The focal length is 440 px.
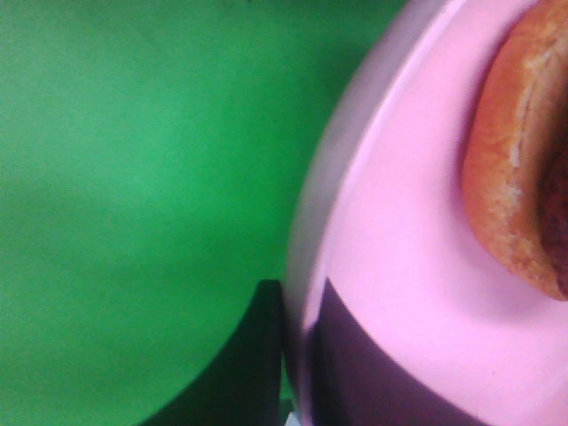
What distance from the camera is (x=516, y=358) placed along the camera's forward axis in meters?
0.171

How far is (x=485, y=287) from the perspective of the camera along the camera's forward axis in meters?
0.156

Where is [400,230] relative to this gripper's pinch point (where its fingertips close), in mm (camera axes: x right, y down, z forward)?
(34, -22, 10)

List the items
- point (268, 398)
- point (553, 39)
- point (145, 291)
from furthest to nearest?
1. point (145, 291)
2. point (553, 39)
3. point (268, 398)

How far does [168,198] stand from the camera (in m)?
0.201

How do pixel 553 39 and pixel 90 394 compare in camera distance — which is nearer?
pixel 553 39

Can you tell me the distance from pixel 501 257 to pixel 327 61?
13.7cm

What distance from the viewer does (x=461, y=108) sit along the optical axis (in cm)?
12.8

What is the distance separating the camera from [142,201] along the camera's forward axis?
7.69 inches

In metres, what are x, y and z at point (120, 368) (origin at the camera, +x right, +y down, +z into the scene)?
(-0.077, 0.081, 0.211)

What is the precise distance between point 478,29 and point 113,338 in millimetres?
190

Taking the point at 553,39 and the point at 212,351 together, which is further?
the point at 212,351

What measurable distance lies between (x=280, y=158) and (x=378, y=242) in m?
0.113

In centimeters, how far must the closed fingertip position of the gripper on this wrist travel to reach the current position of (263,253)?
11.8

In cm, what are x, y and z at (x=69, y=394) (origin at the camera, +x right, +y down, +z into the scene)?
(-9.7, 8.9, 20.2)

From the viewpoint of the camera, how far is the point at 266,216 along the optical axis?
0.767 feet

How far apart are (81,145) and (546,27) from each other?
0.163 m

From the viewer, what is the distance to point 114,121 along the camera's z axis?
0.181m

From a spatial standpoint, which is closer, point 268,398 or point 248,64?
point 268,398

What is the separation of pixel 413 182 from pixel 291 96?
114mm

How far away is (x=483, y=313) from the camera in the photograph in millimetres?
158

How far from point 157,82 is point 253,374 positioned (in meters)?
0.146

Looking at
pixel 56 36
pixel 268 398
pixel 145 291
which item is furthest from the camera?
pixel 145 291

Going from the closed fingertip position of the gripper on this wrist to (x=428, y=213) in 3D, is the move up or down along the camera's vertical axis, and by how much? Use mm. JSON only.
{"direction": "up", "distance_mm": 26}

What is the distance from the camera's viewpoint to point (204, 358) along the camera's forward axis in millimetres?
234

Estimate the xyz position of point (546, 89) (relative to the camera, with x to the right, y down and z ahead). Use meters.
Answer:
(0.071, -0.029, 0.121)

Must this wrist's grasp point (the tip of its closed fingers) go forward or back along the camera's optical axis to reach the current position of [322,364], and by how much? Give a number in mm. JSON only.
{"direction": "back", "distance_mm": 35}
